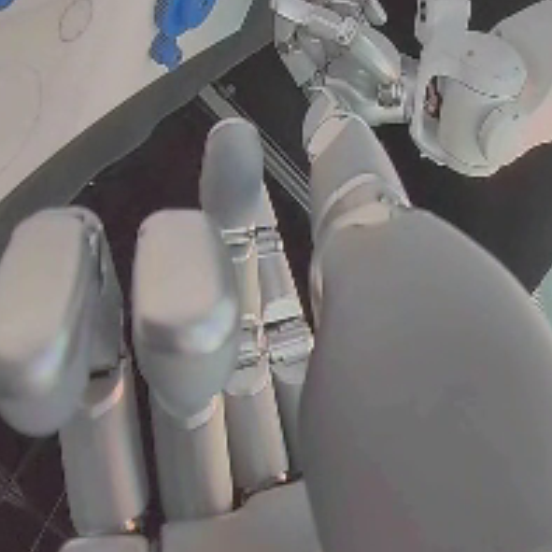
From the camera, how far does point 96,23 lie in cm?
20.6

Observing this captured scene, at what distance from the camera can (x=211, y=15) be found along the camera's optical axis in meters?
0.35

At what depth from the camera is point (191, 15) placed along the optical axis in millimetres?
263

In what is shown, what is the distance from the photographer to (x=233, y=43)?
46.6 cm

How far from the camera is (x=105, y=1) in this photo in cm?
19.8

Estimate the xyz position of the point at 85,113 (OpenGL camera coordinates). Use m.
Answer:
(-0.147, 0.094, -0.263)

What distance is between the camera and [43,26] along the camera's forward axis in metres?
0.17

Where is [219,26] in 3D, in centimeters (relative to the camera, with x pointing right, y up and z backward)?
(-7.0, 21.9, -38.8)

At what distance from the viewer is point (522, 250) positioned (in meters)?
1.26

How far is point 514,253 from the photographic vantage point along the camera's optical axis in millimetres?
1274

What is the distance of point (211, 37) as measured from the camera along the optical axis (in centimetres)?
39.0
